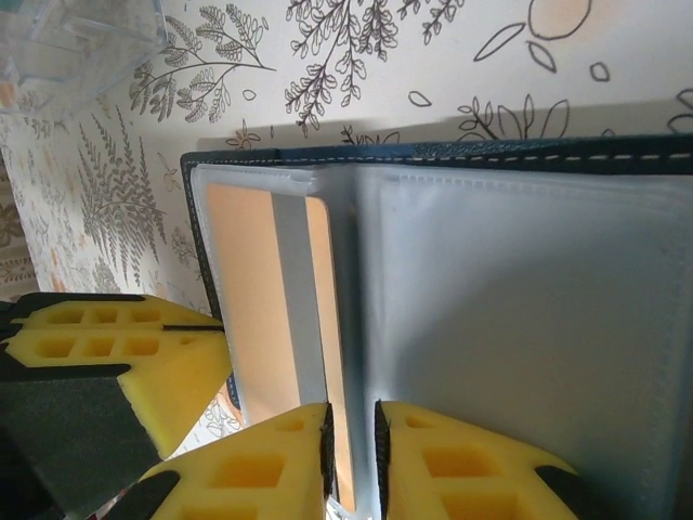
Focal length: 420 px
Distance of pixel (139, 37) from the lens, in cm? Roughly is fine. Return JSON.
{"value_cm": 16}
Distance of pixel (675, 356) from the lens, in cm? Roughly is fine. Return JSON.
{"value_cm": 5}
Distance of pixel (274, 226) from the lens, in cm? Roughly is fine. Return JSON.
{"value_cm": 10}
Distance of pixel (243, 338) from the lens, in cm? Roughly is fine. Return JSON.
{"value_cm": 13}
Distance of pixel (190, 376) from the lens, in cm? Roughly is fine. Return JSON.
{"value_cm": 13}
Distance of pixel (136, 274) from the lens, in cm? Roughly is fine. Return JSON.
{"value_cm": 24}
